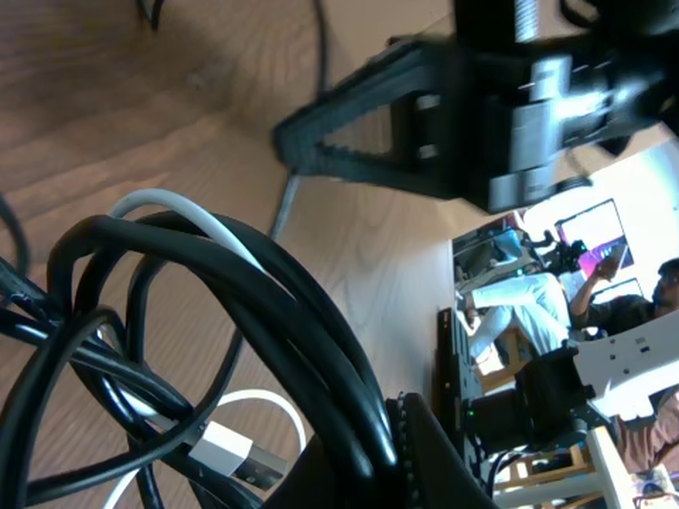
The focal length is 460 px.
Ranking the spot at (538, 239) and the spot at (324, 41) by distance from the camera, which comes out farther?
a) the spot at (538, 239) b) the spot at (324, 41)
a) the spot at (538, 239)
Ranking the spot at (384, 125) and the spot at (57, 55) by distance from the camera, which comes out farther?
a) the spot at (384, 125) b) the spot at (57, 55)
b) the spot at (57, 55)
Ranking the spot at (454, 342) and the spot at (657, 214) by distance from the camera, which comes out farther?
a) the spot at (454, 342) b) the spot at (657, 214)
b) the spot at (657, 214)
